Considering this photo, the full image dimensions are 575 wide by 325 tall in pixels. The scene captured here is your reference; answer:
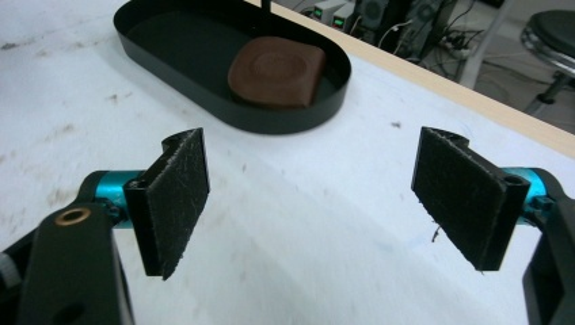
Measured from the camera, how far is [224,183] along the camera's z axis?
9.05 inches

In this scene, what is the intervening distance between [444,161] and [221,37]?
0.346 m

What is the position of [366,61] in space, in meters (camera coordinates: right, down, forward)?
(0.097, -0.123, 0.359)

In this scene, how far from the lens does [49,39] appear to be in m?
0.352

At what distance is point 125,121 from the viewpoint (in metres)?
0.268

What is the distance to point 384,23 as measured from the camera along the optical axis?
137.6 centimetres

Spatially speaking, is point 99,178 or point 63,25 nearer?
point 99,178

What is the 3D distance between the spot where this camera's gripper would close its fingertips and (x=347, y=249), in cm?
10.7

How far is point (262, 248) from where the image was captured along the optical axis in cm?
19.7

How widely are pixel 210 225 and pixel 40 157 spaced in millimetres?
157

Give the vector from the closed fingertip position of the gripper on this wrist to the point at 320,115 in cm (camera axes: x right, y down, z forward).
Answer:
(2.2, -4.9, 15.6)

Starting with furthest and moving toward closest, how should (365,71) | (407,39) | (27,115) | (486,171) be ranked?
(407,39) → (365,71) → (27,115) → (486,171)

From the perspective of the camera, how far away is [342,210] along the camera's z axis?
0.721ft

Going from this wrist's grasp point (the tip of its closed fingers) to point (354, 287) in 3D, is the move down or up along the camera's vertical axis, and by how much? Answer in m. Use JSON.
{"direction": "down", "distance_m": 0.072}

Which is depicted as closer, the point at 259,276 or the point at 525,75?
the point at 259,276

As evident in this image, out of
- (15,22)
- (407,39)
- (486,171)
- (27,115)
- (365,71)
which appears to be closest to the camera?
(486,171)

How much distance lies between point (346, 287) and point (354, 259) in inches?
0.79

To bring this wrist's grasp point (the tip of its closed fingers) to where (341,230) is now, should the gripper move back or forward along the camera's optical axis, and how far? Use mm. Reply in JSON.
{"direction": "forward", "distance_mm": 97}

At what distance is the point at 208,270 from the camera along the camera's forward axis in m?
0.186

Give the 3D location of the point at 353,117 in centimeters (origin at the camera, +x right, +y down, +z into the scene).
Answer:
(6.5, -4.4, 29.0)

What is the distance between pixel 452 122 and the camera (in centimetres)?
29.3

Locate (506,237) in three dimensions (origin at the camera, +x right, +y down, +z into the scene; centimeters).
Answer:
(5.9, 2.0, 7.8)

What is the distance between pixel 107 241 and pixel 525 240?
10.31 inches

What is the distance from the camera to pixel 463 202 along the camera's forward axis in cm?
8.9

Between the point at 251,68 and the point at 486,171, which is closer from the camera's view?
the point at 486,171
